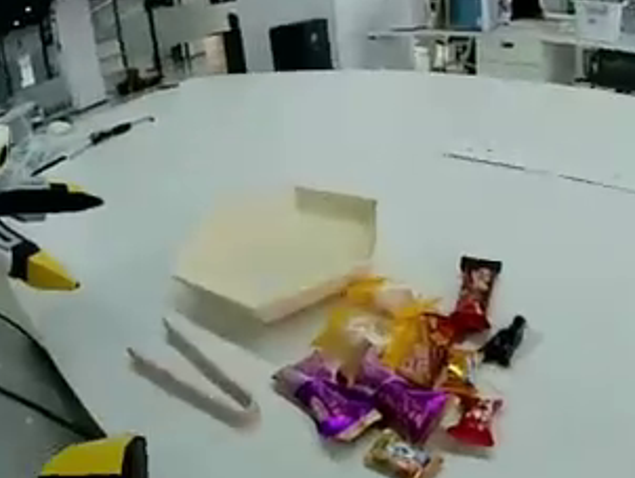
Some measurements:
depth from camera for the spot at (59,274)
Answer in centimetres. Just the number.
33.2
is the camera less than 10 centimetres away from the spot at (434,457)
No.
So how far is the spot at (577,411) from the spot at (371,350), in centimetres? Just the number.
15.1
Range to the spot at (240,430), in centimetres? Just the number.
29.0
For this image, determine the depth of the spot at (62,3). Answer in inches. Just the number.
203.3
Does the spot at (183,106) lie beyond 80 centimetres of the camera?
Yes.
